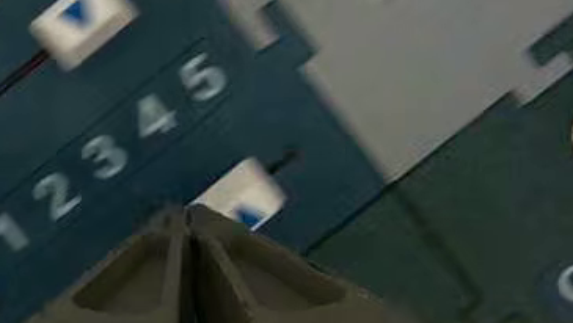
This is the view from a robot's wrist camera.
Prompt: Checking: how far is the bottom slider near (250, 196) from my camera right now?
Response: Approx. 15.4 centimeters

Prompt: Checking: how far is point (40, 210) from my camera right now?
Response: Approx. 15.6 centimeters

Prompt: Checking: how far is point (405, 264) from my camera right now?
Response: Approx. 17.9 centimeters

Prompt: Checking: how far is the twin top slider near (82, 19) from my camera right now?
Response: Approx. 13.7 centimeters

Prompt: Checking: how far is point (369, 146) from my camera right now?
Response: Approx. 17.2 centimeters

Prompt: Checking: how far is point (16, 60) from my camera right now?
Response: Approx. 14.9 centimeters

